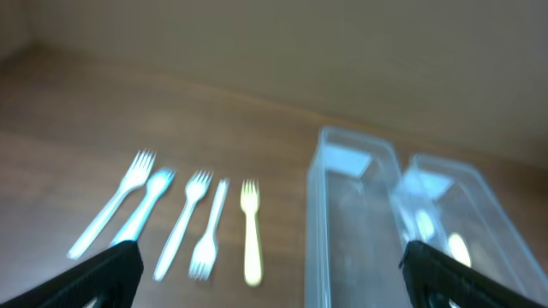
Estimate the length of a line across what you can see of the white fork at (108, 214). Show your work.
Physical span ≈ 19.1 cm
Opposite edges: (78, 258), (153, 151)
Span in the image = √((153 − 78)² + (258 − 151)²) = 131 px
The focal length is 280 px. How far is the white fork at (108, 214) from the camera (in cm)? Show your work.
Depth = focal length × physical span / span in the image = 280 × 19.1 / 131 = 40.8 cm
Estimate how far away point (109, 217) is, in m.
0.38
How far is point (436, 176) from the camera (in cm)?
49.3
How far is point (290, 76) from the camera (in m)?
0.63
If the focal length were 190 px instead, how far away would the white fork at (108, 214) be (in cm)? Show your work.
Depth = focal length × physical span / span in the image = 190 × 19.1 / 131 = 27.7 cm
